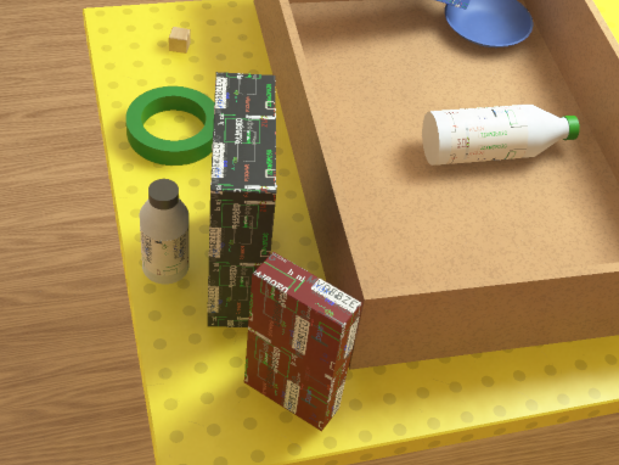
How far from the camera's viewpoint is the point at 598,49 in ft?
4.125

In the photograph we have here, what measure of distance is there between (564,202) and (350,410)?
0.396 meters

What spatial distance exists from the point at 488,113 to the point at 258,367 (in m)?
0.438

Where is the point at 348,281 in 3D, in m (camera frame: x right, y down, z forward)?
(0.038, 0.048, 1.004)

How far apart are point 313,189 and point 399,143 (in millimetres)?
173

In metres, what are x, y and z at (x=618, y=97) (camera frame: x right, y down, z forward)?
(0.374, -0.163, 1.221)

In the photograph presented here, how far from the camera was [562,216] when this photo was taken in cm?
119.7

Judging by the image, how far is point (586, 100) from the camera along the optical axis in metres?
1.302

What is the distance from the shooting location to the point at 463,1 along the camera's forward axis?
1.373 metres

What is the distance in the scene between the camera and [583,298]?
3.354 ft

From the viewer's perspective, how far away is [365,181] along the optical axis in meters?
1.204

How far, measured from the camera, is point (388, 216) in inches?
46.15

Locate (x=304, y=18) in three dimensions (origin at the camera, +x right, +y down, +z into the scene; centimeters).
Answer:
(-0.6, -29.1, 139.0)

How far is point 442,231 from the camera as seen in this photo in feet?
3.819

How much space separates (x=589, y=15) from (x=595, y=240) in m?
0.300

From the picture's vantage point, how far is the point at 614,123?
4.054ft

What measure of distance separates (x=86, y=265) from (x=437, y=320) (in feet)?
3.380
